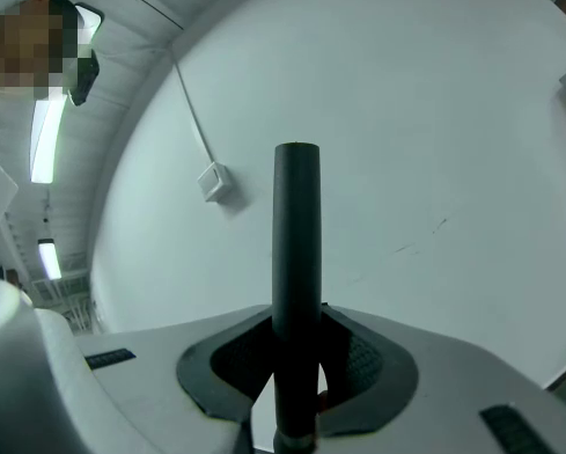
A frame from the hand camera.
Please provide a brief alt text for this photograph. Dark upright cylinder before a pale wall
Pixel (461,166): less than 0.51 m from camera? Yes.
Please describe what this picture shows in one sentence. A wide-angle view from a robot's wrist or a hand-held gripper shows a dark upright cylinder between black gripper parts, with a large pale wall behind it and bright ceiling lights to the left.
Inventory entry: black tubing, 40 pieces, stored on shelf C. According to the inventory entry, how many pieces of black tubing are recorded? 40 pieces
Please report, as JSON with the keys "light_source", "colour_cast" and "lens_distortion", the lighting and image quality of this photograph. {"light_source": "bright ceiling lights", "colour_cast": "cool, slightly green", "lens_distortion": "visible wide-angle curvature"}
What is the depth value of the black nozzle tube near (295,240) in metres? 0.087 m.
